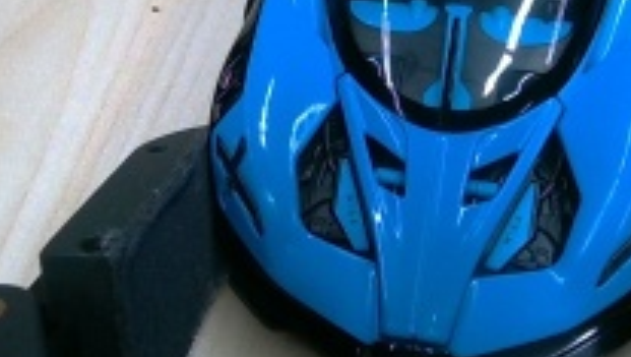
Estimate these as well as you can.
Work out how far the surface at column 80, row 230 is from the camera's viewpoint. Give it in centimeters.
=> 6.8cm
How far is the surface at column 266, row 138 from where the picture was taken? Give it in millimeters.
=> 89mm
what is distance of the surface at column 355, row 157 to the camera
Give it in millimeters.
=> 92mm
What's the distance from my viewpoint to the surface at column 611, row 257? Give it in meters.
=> 0.083m
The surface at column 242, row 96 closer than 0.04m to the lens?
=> no
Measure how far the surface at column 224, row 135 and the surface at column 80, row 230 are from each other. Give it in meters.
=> 0.025m
